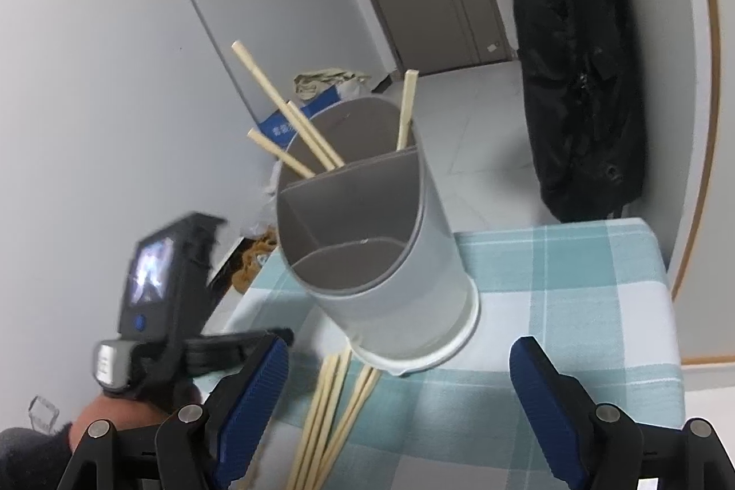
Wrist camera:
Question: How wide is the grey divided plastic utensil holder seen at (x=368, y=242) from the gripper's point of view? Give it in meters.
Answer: The grey divided plastic utensil holder seen at (x=368, y=242): about 0.103 m.

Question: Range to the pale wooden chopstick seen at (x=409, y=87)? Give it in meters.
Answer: Roughly 0.185 m from the viewpoint.

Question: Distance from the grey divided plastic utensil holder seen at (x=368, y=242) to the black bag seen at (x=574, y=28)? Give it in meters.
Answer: Roughly 0.299 m.

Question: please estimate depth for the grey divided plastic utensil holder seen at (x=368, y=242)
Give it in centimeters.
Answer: 20.9 cm, roughly.

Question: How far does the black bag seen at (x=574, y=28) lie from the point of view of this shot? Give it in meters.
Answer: About 0.275 m from the camera.

